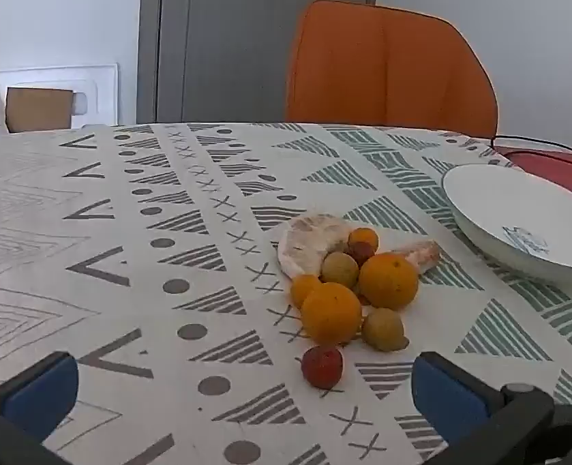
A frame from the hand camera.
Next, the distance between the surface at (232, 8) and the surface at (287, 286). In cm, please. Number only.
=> 156.9
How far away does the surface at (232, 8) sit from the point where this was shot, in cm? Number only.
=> 167.7
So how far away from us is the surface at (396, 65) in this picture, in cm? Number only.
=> 97.3
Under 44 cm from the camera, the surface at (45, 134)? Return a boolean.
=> False
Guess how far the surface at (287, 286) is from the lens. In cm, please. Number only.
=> 36.2
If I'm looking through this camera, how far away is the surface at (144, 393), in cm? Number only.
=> 25.8
